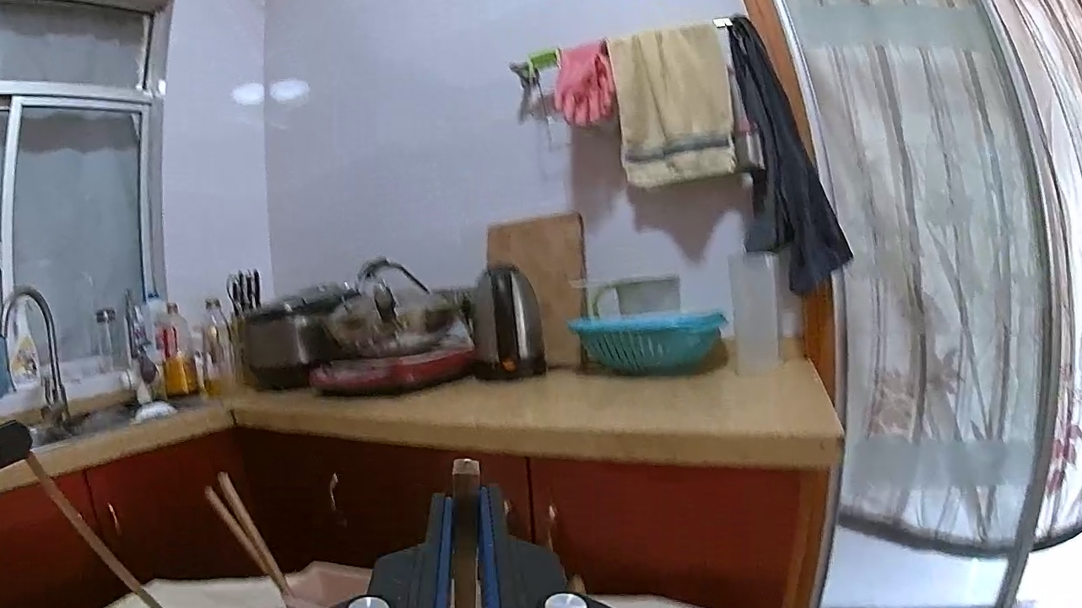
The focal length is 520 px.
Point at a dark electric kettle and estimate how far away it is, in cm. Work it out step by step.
Location: (507, 323)
Edge pixels: (473, 323), (540, 319)
Apparent size = √((540 − 473)² + (323 − 319)²) = 67 px
True size ≈ 13.5 cm
Depth = focal length × true size / apparent size = 520 × 13.5 / 67 = 104.8 cm
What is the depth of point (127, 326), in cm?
129.9
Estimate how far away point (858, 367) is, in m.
1.011
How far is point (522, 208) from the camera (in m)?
1.232
